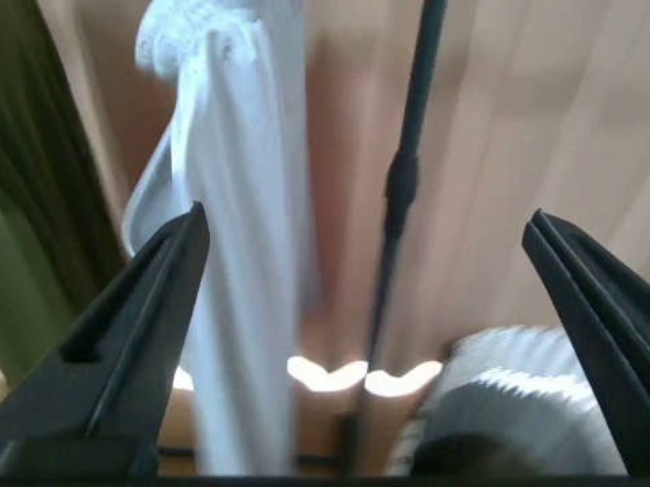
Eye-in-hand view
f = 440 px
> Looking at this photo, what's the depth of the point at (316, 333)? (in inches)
Somewhere near 42.3 in.
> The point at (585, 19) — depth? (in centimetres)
The depth is 62.3 cm.
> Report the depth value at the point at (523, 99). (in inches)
It's 27.6 in away.
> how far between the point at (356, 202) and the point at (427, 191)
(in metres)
About 0.132 m.
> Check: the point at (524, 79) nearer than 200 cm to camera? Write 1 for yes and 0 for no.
1
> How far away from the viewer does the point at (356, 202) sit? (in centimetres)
It's about 81.8 cm away.
